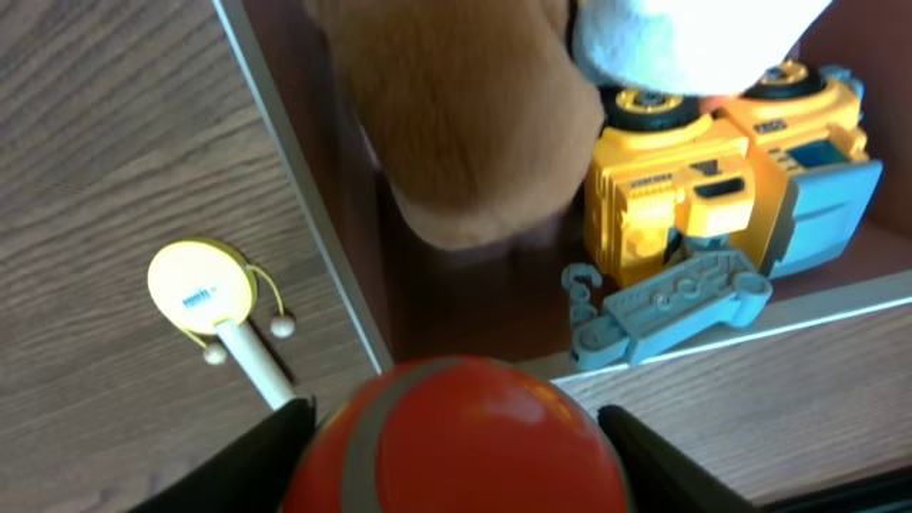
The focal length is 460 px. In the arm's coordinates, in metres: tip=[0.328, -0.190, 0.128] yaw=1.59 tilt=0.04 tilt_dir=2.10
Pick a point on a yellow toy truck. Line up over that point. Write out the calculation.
Yellow toy truck: pixel (727, 171)
Where the gripper would land: (448, 206)
Gap right in the picture ≈ 0.086 m
Gap up in the picture ≈ 0.035 m
Picture right, in the arm's axes = (cos(yaw), sin(yaw)) = (cos(1.59), sin(1.59)) = (-0.019, 1.000)
Picture up, in the arm's axes = (-sin(yaw), cos(yaw)) = (-1.000, -0.019)
Move = gap right × picture right + gap up × picture up = 0.086 × (-0.019, 1.000) + 0.035 × (-1.000, -0.019) = (-0.037, 0.085) m
Target = tip + move = (0.328, -0.190) + (-0.037, 0.085) = (0.291, -0.105) m
Distance to move = √((-0.037)² + 0.085²) = 0.093 m
Lined up before moving (within 0.02 m)? 0.093 ≥ 0.02, so no
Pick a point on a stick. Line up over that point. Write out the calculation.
Stick: pixel (200, 285)
Where the gripper would land: (448, 206)
Gap right in the picture ≈ -0.121 m
Gap up in the picture ≈ -0.037 m
Picture right, in the arm's axes = (cos(yaw), sin(yaw)) = (cos(1.59), sin(1.59)) = (-0.019, 1.000)
Picture up, in the arm's axes = (-sin(yaw), cos(yaw)) = (-1.000, -0.019)
Move = gap right × picture right + gap up × picture up = -0.121 × (-0.019, 1.000) + (-0.037) × (-1.000, -0.019) = (0.039, -0.120) m
Target = tip + move = (0.328, -0.190) + (0.039, -0.120) = (0.367, -0.310) m
Distance to move = √(0.039² + (-0.120)²) = 0.126 m
Lined up before moving (within 0.02 m)? 0.126 ≥ 0.02, so no
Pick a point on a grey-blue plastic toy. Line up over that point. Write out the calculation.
Grey-blue plastic toy: pixel (670, 298)
Where the gripper would land: (448, 206)
Gap right in the picture ≈ 0.065 m
Gap up in the picture ≈ 0.002 m
Picture right, in the arm's axes = (cos(yaw), sin(yaw)) = (cos(1.59), sin(1.59)) = (-0.019, 1.000)
Picture up, in the arm's axes = (-sin(yaw), cos(yaw)) = (-1.000, -0.019)
Move = gap right × picture right + gap up × picture up = 0.065 × (-0.019, 1.000) + 0.002 × (-1.000, -0.019) = (-0.003, 0.065) m
Target = tip + move = (0.328, -0.190) + (-0.003, 0.065) = (0.325, -0.125) m
Distance to move = √((-0.003)² + 0.065²) = 0.065 m
Lined up before moving (within 0.02 m)? 0.065 ≥ 0.02, so no
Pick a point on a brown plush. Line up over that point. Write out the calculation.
Brown plush: pixel (456, 130)
Where the gripper would land: (448, 206)
Gap right in the picture ≈ 0.001 m
Gap up in the picture ≈ 0.049 m
Picture right, in the arm's axes = (cos(yaw), sin(yaw)) = (cos(1.59), sin(1.59)) = (-0.019, 1.000)
Picture up, in the arm's axes = (-sin(yaw), cos(yaw)) = (-1.000, -0.019)
Move = gap right × picture right + gap up × picture up = 0.001 × (-0.019, 1.000) + 0.049 × (-1.000, -0.019) = (-0.049, 0.000) m
Target = tip + move = (0.328, -0.190) + (-0.049, 0.000) = (0.279, -0.190) m
Distance to move = √((-0.049)² + 0.000²) = 0.049 m
Lined up before moving (within 0.02 m)? 0.049 ≥ 0.02, so no
